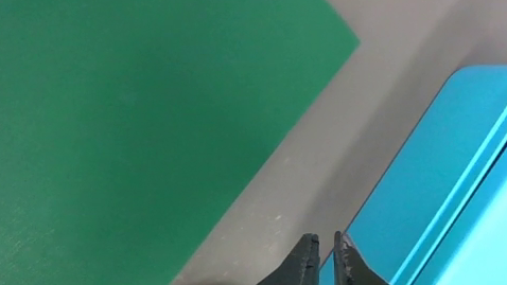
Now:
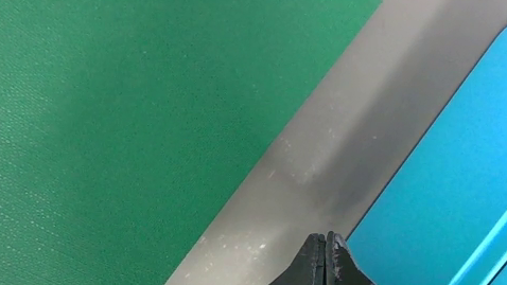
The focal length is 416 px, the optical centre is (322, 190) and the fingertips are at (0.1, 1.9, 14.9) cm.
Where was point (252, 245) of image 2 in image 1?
[276, 222]
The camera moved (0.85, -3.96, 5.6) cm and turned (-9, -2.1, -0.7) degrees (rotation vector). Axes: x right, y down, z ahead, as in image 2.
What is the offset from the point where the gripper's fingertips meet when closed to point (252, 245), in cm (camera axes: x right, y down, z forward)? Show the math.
Same point in image 1: (276, 222)
Lens distortion: small
Without the rotation = (276, 222) rotated by (9, 2.1, 0.7) degrees = (291, 156)
Shift in y = 156 - 245 = -89 px
Pixels from centre = 156 - 190 = -34 px
Depth = (focal length · move down - pixels from centre · move ahead) / shift = (416 · (-3.96) - (-34) · 5.6) / (-89) = (-1647.36 - (-190.4)) / (-89) = -1456.96 / (-89) = 16.4 cm
Right of the camera = (x - centre x) · depth / focal length = (252 - 322) · 16.4 / 416 = -2.8 cm
Down from the camera = (y - centre y) · depth / focal length = (245 - 190) · 16.4 / 416 = 2.2 cm
Offset = (right, down, depth) - fingertips = (-2.8, 2.2, 16.4) - (0.1, 1.9, 14.9) = (-2.9, 0.3, 1.5) cm
Between the fingers? maybe
